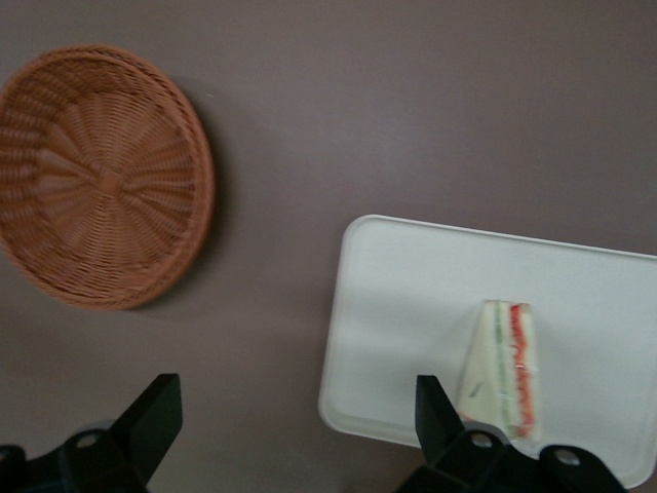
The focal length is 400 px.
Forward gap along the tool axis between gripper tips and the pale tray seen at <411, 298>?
approx. 293 mm

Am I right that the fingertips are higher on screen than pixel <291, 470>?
yes

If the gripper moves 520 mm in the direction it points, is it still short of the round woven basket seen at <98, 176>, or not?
no

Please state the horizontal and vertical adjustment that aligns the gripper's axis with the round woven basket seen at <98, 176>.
left 272 mm, up 90 mm

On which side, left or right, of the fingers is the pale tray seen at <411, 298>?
right

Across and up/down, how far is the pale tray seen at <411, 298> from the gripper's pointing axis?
right 106 mm, down 51 mm

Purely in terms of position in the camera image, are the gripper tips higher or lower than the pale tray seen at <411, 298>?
lower

